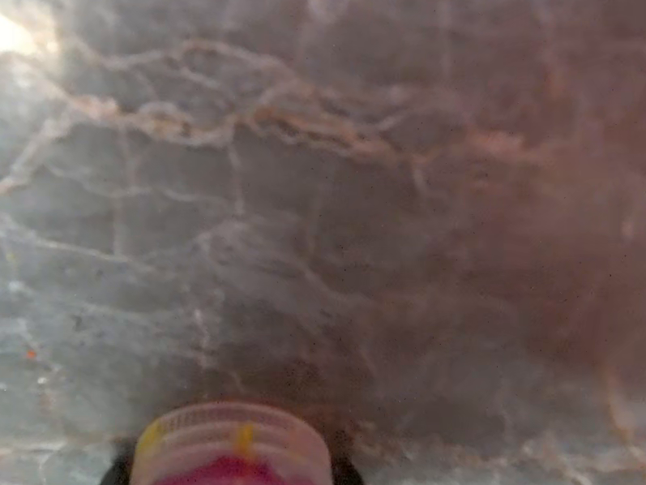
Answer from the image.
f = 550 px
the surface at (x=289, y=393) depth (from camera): 8.6 centimetres.
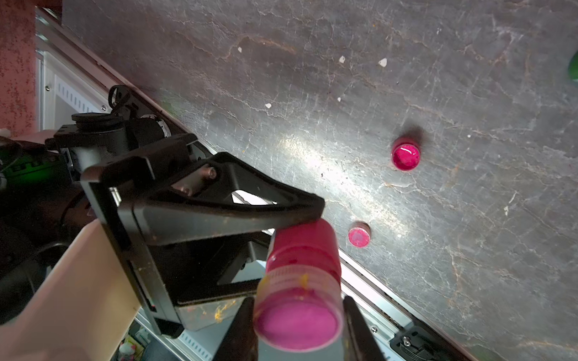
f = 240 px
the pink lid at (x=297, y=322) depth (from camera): 8.3 centimetres.
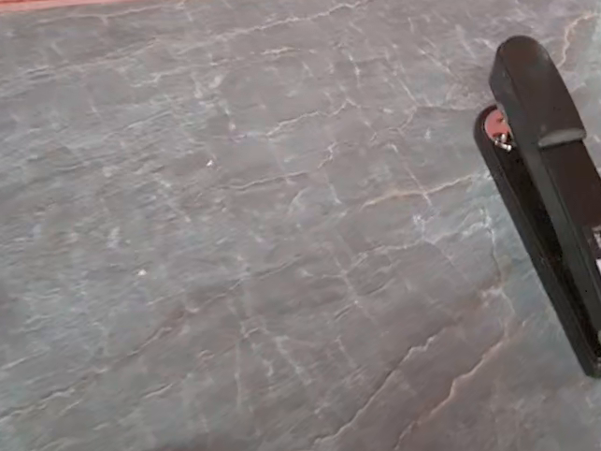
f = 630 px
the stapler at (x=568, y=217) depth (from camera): 24.8 centimetres.
